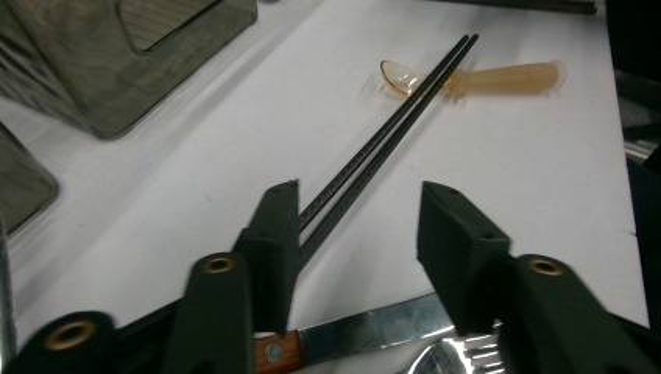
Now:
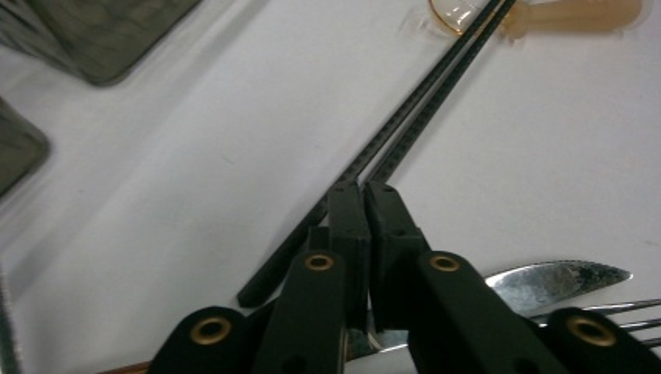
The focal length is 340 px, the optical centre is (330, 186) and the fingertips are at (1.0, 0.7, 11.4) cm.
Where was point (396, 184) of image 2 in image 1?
[351, 218]
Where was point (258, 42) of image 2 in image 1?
[241, 104]
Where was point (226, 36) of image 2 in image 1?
[215, 99]
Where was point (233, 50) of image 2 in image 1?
[219, 110]
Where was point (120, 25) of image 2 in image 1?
[127, 91]
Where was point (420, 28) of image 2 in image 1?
[378, 91]
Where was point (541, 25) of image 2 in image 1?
[479, 88]
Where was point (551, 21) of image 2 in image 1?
[486, 84]
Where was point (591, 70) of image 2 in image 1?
[523, 124]
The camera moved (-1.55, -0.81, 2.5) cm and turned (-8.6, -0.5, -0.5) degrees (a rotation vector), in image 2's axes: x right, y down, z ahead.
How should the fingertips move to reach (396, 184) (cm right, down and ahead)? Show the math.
Same point in image 1: (351, 218)
Lens distortion: small
Corrected for the turn = (351, 218) rotated by (8.6, 0.5, 0.5) degrees = (354, 167)
Disparity in x = 354 - 396 = -42 px
Pixels from centre = 354 - 330 = 24 px
Depth = (focal length * move right - pixels from centre * move ahead) / disparity = (340 * (-1.55) - 24 * 2.5) / (-42) = (-527 - 60) / (-42) = -587 / (-42) = 14.0 cm
Right of the camera = (x - centre x) * depth / focal length = (396 - 330) * 14.0 / 340 = 2.7 cm
Down from the camera = (y - centre y) * depth / focal length = (184 - 186) * 14.0 / 340 = -0.1 cm
From the fingertips = (right, down, depth) - fingertips = (2.7, -0.1, 14.0) - (1.0, 0.7, 11.4) = (1.7, -0.8, 2.6) cm
Between the fingers? no
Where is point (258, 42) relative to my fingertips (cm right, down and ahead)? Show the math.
Same point in image 1: (241, 104)
Lens distortion: small
Corrected for the turn = (241, 104) rotated by (8.6, 0.5, 0.5) degrees = (241, 47)
Disparity in x = 241 - 258 = -17 px
Pixels from centre = 241 - 330 = -89 px
Depth = (focal length * move right - pixels from centre * move ahead) / disparity = (340 * (-1.55) - (-89) * 2.5) / (-17) = (-527 - (-222.5)) / (-17) = -304.5 / (-17) = 17.9 cm
Right of the camera = (x - centre x) * depth / focal length = (258 - 330) * 17.9 / 340 = -3.8 cm
Down from the camera = (y - centre y) * depth / focal length = (42 - 186) * 17.9 / 340 = -7.6 cm
From the fingertips = (right, down, depth) - fingertips = (-3.8, -7.6, 17.9) - (1.0, 0.7, 11.4) = (-4.8, -8.3, 6.5) cm
Between the fingers? no
